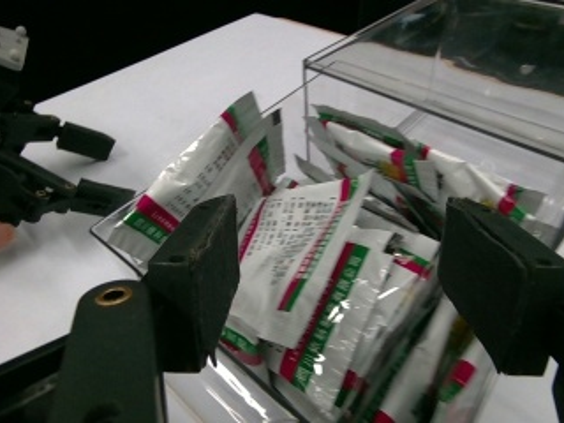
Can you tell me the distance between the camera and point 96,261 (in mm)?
270

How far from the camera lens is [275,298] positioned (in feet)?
0.439

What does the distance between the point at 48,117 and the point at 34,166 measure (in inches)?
3.43

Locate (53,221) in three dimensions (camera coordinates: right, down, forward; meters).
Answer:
(-0.172, 0.007, 0.300)

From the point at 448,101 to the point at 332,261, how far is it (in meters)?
0.301

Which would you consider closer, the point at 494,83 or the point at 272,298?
the point at 272,298

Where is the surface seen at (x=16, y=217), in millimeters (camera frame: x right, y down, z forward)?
(-170, 4, 256)

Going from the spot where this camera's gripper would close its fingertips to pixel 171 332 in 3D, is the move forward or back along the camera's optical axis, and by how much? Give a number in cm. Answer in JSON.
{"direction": "back", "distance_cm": 3.9}

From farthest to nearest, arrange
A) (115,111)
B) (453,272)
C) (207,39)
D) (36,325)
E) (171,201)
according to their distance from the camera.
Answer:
(207,39) → (115,111) → (36,325) → (171,201) → (453,272)

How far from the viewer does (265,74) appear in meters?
0.449

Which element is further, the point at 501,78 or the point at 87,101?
the point at 87,101

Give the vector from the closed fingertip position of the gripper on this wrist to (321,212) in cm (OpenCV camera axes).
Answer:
(-0.1, -0.6, 4.0)

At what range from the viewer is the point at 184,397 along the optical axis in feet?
0.655

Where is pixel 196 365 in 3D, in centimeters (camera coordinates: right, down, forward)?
(-1.6, 2.9, 7.4)

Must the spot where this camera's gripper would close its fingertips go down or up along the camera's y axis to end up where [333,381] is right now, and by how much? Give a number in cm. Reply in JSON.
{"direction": "down", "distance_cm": 5.2}

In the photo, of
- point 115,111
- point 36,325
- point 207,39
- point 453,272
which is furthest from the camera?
point 207,39

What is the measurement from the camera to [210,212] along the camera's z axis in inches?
3.65

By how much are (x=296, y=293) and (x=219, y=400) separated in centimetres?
10.4

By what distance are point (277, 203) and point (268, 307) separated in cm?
5.3

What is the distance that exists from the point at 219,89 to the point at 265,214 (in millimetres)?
297

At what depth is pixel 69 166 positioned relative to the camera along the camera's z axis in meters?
0.348

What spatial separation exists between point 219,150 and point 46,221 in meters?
0.205

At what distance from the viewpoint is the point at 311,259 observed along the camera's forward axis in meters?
0.137

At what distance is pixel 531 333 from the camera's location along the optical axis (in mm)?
68

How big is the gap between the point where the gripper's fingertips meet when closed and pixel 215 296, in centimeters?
4.3

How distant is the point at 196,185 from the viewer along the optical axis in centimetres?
16.4

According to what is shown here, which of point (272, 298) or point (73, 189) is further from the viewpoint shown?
point (73, 189)
